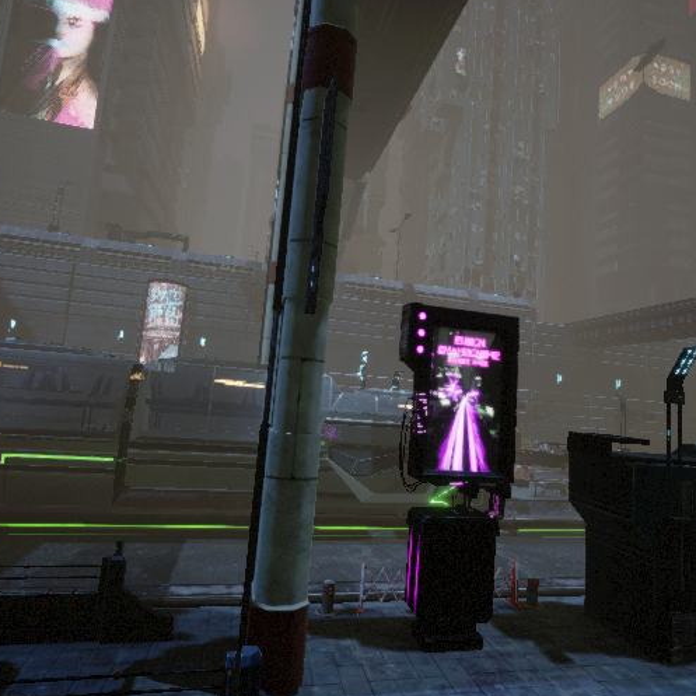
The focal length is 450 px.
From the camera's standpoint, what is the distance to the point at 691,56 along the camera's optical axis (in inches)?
2573

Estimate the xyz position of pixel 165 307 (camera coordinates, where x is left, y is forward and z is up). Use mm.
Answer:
(13014, 32510, 2922)

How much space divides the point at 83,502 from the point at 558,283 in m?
72.7

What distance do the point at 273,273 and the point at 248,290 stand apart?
13538 mm

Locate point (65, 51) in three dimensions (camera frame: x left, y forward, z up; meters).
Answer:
(37.11, 59.69, 39.06)

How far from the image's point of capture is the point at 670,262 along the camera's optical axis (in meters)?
61.6

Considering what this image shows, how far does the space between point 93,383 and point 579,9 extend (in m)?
93.3

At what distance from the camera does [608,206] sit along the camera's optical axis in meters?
67.4

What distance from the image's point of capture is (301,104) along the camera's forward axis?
7.64 meters

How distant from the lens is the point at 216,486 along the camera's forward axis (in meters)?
15.8

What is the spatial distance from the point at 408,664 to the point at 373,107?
83.2 ft

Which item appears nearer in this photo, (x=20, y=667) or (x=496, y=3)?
(x=20, y=667)

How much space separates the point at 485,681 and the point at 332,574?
23.5ft

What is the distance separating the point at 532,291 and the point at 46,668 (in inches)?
2320

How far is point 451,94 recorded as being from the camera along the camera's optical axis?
187 feet

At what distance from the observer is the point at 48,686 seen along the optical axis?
6.29m

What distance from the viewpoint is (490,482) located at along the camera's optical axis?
8.52 meters

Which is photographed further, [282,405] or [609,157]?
[609,157]

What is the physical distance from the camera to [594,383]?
39796 millimetres

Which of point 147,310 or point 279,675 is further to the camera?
point 147,310

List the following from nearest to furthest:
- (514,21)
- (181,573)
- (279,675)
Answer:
1. (279,675)
2. (181,573)
3. (514,21)

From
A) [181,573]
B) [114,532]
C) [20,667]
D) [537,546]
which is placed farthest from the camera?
[537,546]

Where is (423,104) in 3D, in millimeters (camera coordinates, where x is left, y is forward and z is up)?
(-10784, 62886, 34506)
